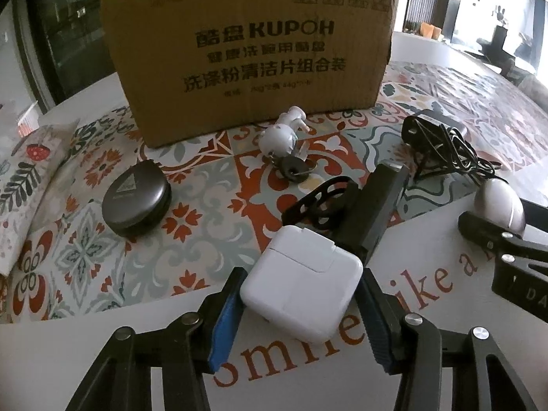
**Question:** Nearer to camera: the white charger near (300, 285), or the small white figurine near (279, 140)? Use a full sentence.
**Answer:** Measured from the camera, the closer of the white charger near (300, 285) and the small white figurine near (279, 140) is the white charger.

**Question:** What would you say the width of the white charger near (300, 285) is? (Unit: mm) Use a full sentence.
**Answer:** Side to side, the width of the white charger near (300, 285) is about 43 mm.

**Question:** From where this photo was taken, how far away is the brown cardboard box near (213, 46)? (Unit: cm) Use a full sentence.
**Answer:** In this image, the depth of the brown cardboard box near (213, 46) is roughly 13.4 cm.

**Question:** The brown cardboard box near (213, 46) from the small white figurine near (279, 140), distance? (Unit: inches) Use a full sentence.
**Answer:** Going straight from the brown cardboard box near (213, 46) to the small white figurine near (279, 140) covers 3.5 in.

